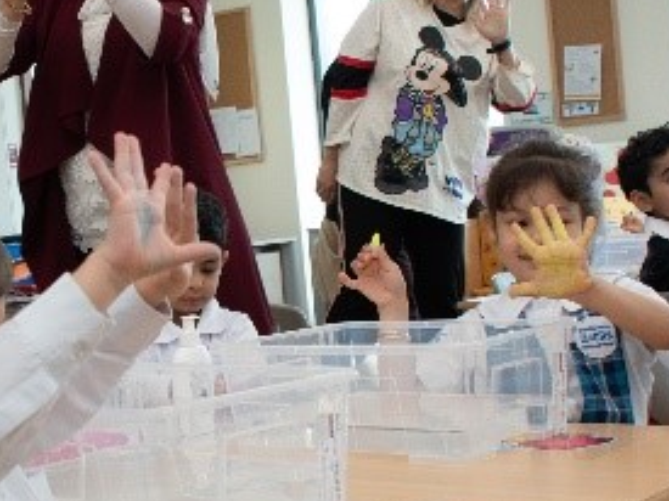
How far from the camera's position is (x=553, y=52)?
24.6ft

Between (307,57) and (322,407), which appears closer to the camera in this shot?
(322,407)

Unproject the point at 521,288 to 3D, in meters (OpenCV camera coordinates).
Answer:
(0.24, 0.05, 1.77)

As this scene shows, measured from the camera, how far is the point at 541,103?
751cm

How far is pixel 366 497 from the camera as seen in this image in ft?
4.88

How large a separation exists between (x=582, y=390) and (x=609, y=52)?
216 inches

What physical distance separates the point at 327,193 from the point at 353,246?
0.19 metres

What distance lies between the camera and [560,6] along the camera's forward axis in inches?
293

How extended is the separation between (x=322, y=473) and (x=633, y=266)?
2.53 meters

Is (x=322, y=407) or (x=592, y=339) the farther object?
(x=592, y=339)

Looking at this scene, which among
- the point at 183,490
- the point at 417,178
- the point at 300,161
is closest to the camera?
the point at 183,490

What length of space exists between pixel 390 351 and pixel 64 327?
72 cm

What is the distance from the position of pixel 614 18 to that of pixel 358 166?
4.17 metres

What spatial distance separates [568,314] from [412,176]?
1.46 meters

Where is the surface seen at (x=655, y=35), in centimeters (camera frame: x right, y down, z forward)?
(165, -111, 728)

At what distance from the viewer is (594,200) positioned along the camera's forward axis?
7.36 ft

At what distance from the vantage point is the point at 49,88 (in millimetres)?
2697

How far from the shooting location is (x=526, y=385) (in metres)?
1.76

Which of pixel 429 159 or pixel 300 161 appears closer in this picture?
pixel 429 159

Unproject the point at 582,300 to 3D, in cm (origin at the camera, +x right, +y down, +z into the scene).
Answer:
(34, 7, 192)

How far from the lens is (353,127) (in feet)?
11.9

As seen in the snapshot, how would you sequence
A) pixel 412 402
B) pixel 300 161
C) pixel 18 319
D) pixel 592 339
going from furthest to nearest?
pixel 300 161
pixel 592 339
pixel 412 402
pixel 18 319

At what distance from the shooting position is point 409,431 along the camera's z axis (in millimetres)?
1734
